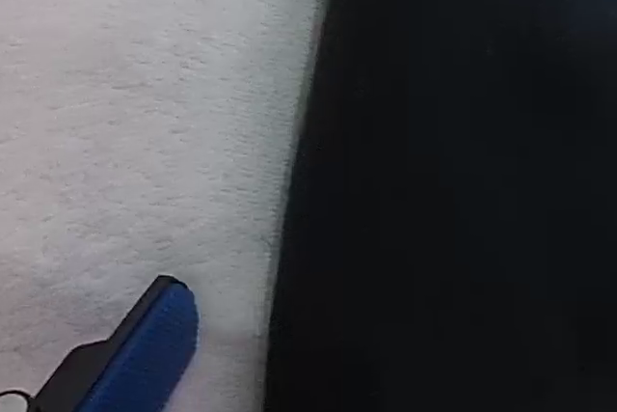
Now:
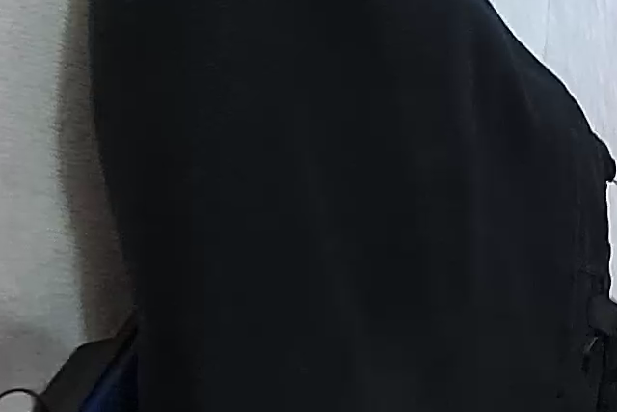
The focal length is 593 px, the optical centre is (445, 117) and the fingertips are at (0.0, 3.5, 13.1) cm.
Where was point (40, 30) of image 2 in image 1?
[293, 111]
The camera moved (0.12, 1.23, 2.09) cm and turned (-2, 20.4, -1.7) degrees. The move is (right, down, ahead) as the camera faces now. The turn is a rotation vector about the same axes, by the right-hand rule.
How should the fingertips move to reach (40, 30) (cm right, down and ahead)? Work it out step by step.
In image 1: (293, 111)
Lens distortion: too large to triangulate
Depth ≈ 12.1 cm
Right of the camera ≈ -10.0 cm
Down from the camera ≈ -2.2 cm
Offset = (right, down, depth) − fingertips = (-10.0, -2.2, 12.1) − (0.0, 3.5, 13.1) = (-10.0, -5.7, -1.0) cm
Would the fingertips close on that exact spot? no
